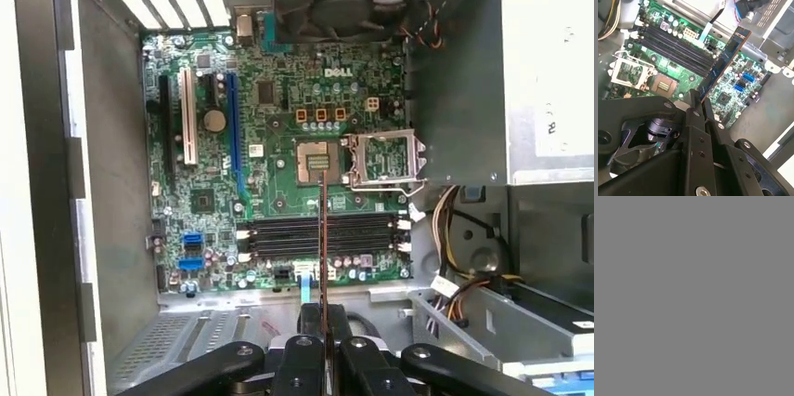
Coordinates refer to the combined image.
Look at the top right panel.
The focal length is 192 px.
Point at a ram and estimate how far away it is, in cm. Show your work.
Pixel: (723, 64)
Endpoints: (700, 93), (745, 28)
Apparent size = √((745 − 700)² + (93 − 28)²) = 79 px
Real size ≈ 5.8 cm
Distance = focal length × real size / apparent size = 192 × 5.8 / 79 = 14.1 cm
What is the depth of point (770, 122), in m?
0.288
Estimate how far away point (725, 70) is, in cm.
33.6
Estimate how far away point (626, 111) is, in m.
0.089
